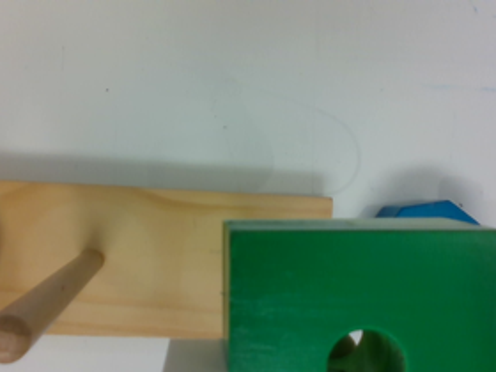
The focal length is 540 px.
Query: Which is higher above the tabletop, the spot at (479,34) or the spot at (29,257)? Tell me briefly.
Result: It's the spot at (29,257).
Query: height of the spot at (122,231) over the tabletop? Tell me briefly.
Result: It's 2.0 cm up.
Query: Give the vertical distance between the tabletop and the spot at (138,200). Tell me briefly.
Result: It's 2.0 cm up.
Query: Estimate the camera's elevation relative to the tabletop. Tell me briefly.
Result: The camera is at 33.4 cm.
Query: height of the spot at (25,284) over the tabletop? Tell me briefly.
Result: Its height is 2.0 cm.
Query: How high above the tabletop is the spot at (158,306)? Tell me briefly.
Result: It's 1.9 cm up.
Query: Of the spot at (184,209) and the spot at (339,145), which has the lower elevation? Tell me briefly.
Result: The spot at (339,145) is lower.
